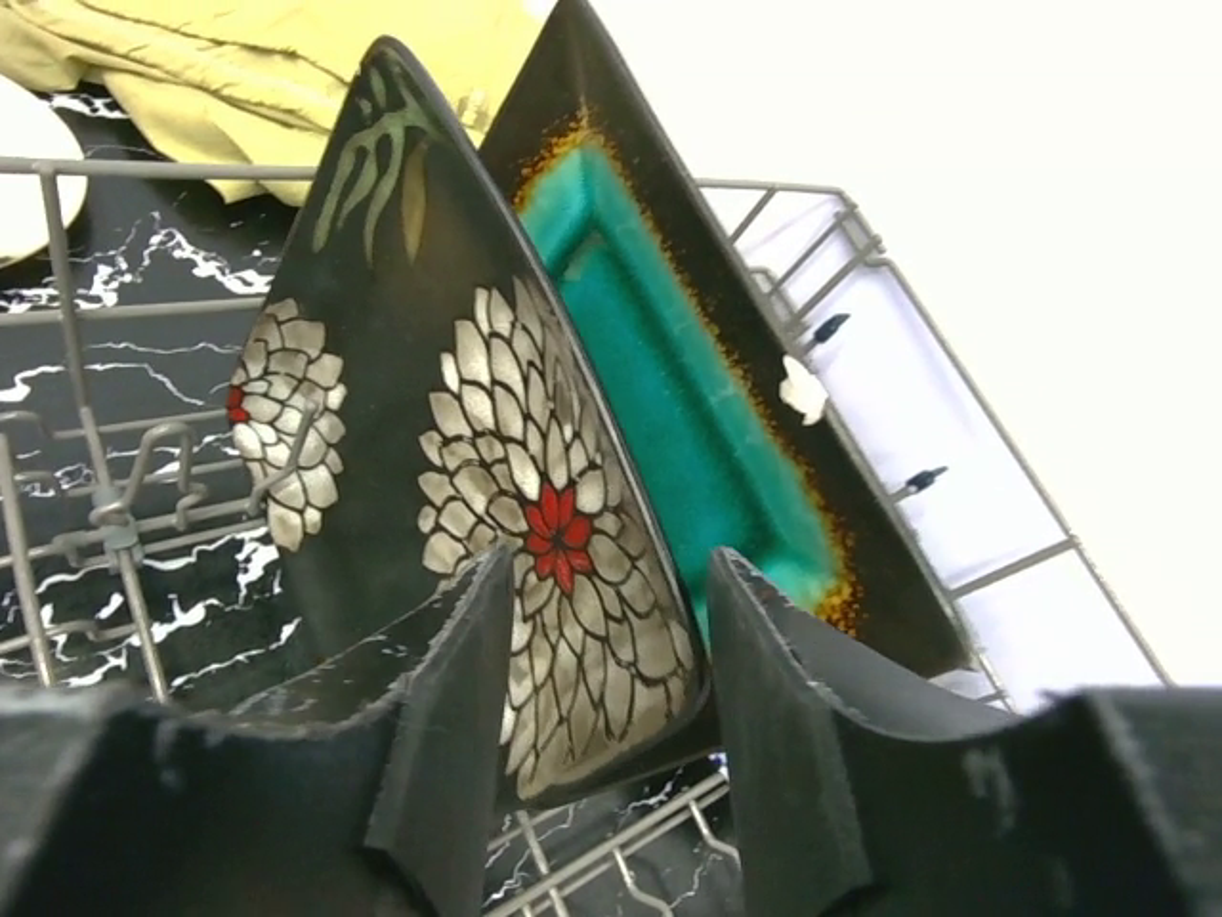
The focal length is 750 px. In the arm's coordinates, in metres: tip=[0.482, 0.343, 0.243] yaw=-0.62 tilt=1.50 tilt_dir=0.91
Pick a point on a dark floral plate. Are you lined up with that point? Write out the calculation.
Dark floral plate: pixel (422, 421)
Spot straight below the gripper: (370, 791)
Offset right in the image ~ -0.030 m (as if seen from straight overhead; perspective puts the point's pixel right of the landing spot)
Offset up in the image ~ 0.077 m
Image right, in the arm's axes = (cos(yaw), sin(yaw)) = (cos(-0.62), sin(-0.62)) = (0.814, -0.581)
Image up, in the arm's axes = (-sin(yaw), cos(yaw)) = (0.581, 0.814)
Move = offset right * image right + offset up * image up = -0.030 * (0.814, -0.581) + 0.077 * (0.581, 0.814) = (0.020, 0.080) m
Target = tip + move = (0.482, 0.343) + (0.020, 0.080) = (0.502, 0.423) m
Distance to move = sqrt(0.020**2 + 0.080**2) = 0.082 m
Lined up (within 0.02 m)? 0.082 >= 0.02, so no
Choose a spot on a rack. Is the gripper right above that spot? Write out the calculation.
Rack: pixel (808, 276)
Spot straight below the gripper: (370, 791)
Offset right in the image ~ 0.177 m
Offset up in the image ~ 0.277 m
Image right, in the arm's axes = (cos(yaw), sin(yaw)) = (cos(-0.62), sin(-0.62)) = (0.814, -0.581)
Image up, in the arm's axes = (-sin(yaw), cos(yaw)) = (0.581, 0.814)
Move = offset right * image right + offset up * image up = 0.177 * (0.814, -0.581) + 0.277 * (0.581, 0.814) = (0.305, 0.123) m
Target = tip + move = (0.482, 0.343) + (0.305, 0.123) = (0.787, 0.466) m
Distance to move = sqrt(0.305**2 + 0.123**2) = 0.329 m
Lined up (within 0.02 m)? 0.329 >= 0.02, so no
